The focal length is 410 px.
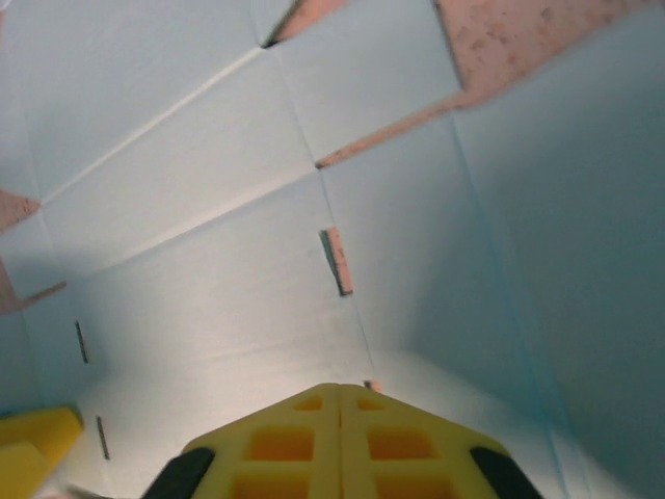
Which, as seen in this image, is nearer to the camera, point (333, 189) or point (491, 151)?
point (491, 151)

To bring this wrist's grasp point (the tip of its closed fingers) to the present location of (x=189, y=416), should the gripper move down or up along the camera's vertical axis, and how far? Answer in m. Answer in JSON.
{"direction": "down", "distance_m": 0.028}

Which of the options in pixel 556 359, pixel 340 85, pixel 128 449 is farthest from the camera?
pixel 128 449

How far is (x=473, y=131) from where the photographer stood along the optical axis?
99 mm

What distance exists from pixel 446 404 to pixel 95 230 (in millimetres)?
162

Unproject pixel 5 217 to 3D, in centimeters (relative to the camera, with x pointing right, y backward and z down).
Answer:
(-18.0, -22.0, -2.0)

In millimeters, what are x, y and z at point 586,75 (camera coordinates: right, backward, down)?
(55, -87, -38)

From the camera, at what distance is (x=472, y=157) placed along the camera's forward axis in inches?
3.92

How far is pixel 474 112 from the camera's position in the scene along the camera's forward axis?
3.88 inches

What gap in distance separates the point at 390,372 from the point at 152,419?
0.369 feet

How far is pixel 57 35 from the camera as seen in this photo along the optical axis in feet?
0.604

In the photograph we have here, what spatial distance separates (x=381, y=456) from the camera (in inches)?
2.84

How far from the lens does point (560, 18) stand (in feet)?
0.290

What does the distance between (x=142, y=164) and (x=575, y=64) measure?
148 mm

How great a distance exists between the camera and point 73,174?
18.5cm

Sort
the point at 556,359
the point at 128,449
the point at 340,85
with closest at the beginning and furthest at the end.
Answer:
1. the point at 556,359
2. the point at 340,85
3. the point at 128,449

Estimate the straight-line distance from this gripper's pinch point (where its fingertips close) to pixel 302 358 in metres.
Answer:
0.037

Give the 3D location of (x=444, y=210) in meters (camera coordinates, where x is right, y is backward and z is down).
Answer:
(0.028, -0.104, -0.011)

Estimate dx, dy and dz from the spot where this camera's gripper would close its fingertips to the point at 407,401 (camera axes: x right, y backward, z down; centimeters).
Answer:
(1.9, -1.9, 0.6)

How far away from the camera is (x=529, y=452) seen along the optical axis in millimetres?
98

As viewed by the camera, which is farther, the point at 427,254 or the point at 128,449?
the point at 128,449

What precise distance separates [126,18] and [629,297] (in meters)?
0.193

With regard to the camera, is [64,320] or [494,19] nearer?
[494,19]

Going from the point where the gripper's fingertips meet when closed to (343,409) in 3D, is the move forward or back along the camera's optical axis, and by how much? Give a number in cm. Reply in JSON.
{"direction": "back", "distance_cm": 1.7}

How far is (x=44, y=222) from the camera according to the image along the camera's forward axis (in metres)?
0.201

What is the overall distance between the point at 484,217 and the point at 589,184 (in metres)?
0.023

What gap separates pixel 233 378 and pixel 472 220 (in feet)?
0.320
